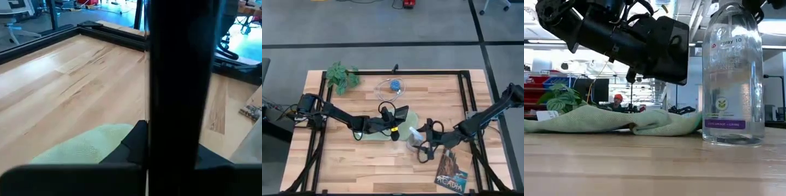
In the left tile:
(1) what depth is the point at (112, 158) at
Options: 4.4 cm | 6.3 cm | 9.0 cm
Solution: 6.3 cm
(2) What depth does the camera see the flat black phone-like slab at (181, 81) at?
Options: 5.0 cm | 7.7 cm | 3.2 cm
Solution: 5.0 cm
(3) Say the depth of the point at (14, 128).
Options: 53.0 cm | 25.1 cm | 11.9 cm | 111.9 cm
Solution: 25.1 cm
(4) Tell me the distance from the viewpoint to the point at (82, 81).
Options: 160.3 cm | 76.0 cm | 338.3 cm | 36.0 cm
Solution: 36.0 cm
